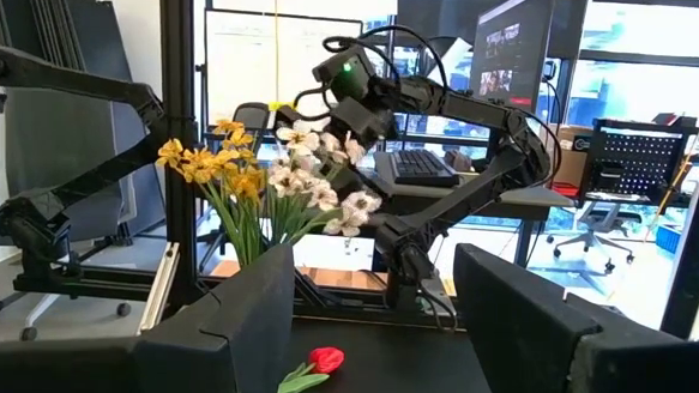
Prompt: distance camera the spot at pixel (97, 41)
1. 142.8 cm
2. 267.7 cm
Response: 2

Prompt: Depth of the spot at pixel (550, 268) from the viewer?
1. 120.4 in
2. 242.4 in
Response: 1

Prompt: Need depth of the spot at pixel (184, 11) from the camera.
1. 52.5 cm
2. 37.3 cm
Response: 1

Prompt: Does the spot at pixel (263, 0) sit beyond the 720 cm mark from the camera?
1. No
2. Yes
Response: 1

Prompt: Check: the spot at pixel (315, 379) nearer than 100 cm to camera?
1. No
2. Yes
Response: 2

